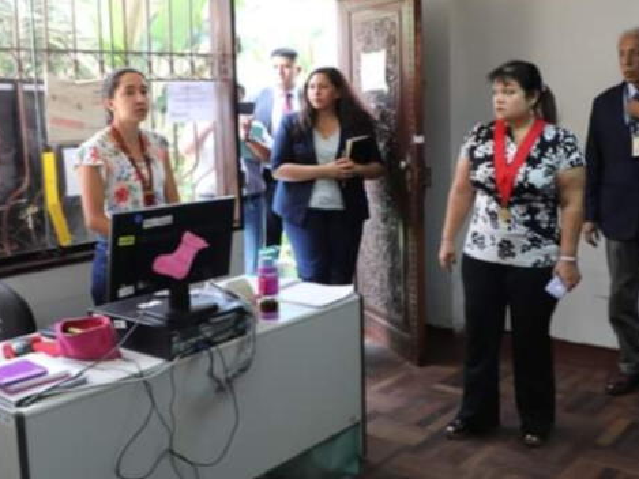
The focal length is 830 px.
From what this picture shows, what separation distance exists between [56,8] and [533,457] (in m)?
2.37

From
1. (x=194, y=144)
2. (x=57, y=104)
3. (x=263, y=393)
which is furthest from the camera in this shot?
(x=194, y=144)

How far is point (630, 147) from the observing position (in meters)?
3.46

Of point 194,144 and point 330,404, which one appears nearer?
point 330,404

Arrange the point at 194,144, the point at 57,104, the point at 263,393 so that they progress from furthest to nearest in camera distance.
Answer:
the point at 194,144, the point at 57,104, the point at 263,393

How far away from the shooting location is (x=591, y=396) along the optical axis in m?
3.58

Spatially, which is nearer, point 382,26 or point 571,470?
point 571,470

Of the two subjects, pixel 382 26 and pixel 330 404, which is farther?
pixel 382 26

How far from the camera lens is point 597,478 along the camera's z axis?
2.82m

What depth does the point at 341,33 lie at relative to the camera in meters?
4.41

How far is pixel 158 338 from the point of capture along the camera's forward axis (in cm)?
218

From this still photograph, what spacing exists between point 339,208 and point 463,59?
1.20 meters

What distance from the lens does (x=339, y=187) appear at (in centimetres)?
374

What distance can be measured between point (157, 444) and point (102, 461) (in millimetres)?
173

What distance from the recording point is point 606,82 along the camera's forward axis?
152 inches

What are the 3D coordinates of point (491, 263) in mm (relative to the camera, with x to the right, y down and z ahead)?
(604, 84, 2911)

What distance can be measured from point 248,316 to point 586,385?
1.97m

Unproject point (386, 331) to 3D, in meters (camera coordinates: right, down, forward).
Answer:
(0.35, 0.48, 4.32)

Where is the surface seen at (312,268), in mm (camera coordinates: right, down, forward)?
(-32, 135, 3793)

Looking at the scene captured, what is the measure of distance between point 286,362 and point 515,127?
115 cm

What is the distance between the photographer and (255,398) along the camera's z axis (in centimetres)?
244

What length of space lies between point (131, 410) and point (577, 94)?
278 centimetres

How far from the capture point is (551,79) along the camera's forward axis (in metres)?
4.05
